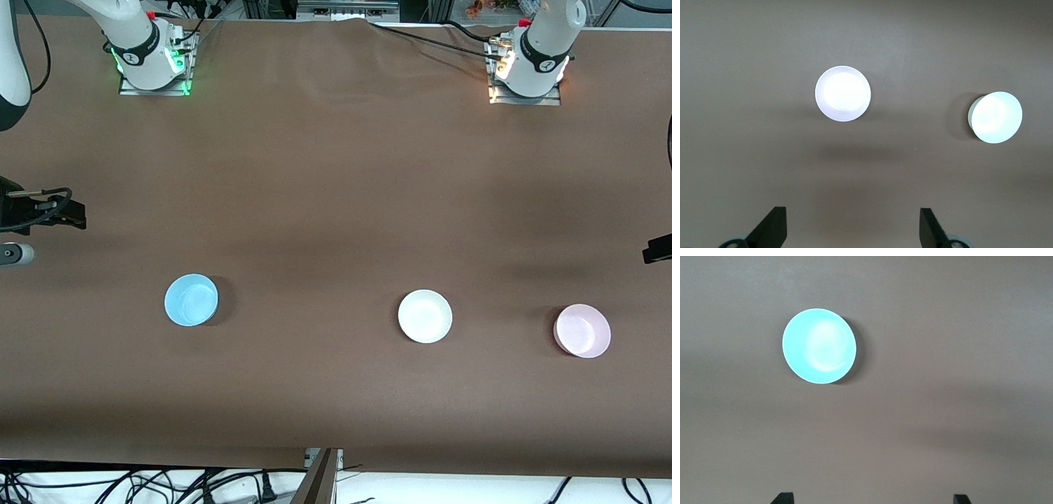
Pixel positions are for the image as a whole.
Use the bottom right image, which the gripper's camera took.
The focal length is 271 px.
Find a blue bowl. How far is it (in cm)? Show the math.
Pixel: (819, 345)
Opposite edges: (792, 318), (846, 373)
Size in the image = sqrt((846 - 792)^2 + (373 - 318)^2) = 77 px
True size: about 12.1 cm
Depth = focal length * true size / size in the image = 271 * 12.1 / 77 = 42.6 cm
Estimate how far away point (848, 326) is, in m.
0.426
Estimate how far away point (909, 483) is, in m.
0.539
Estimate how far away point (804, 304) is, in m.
0.457
